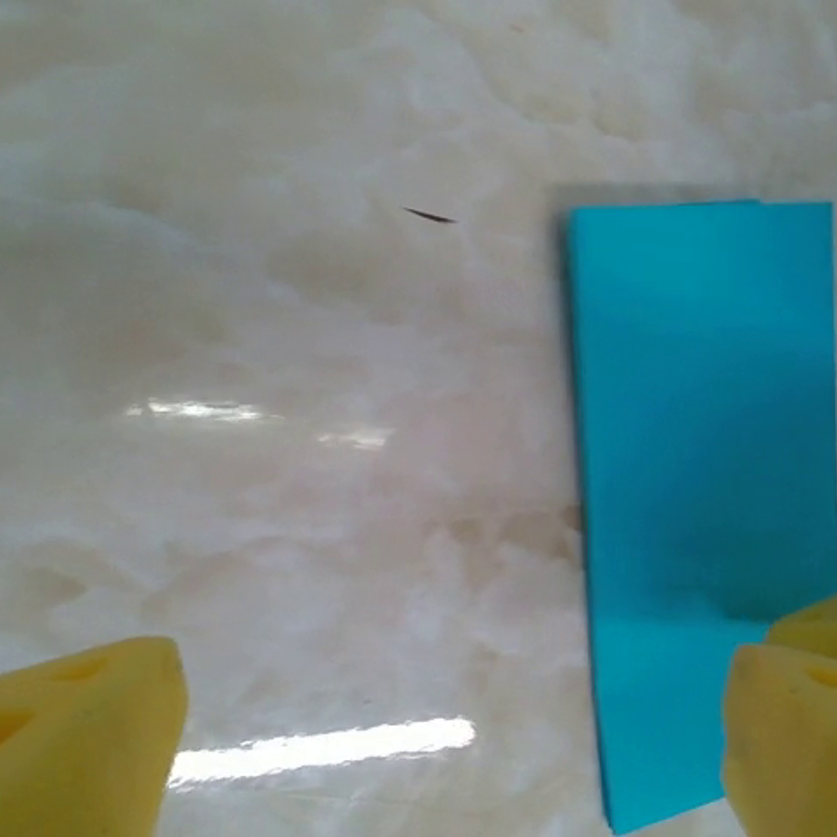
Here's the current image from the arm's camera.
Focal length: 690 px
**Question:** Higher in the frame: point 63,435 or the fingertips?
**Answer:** point 63,435

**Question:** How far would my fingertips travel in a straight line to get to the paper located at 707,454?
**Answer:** 156 millimeters

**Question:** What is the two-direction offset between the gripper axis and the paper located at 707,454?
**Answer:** right by 82 millimeters; down by 35 millimeters

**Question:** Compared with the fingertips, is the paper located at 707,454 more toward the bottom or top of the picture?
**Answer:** top

